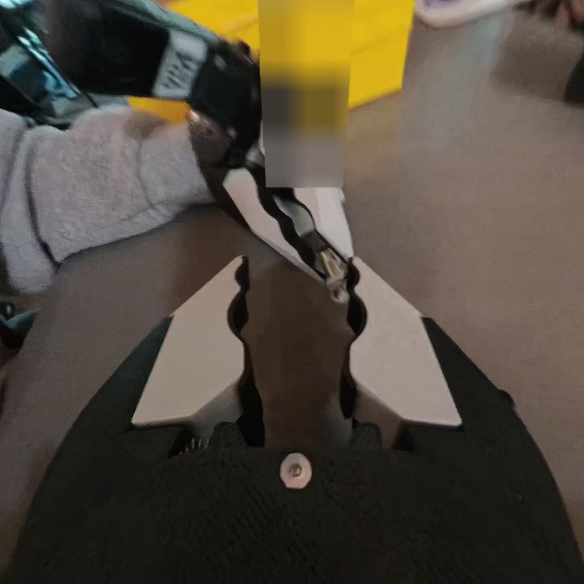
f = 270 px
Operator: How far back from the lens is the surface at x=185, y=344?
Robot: 0.084 m
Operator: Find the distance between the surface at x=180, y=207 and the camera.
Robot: 0.270 m
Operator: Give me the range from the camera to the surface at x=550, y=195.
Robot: 0.182 m
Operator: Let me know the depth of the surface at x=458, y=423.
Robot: 0.062 m
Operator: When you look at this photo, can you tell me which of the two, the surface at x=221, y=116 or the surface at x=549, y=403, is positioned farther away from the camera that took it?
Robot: The surface at x=221, y=116
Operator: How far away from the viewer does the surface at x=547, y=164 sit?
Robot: 0.196 m
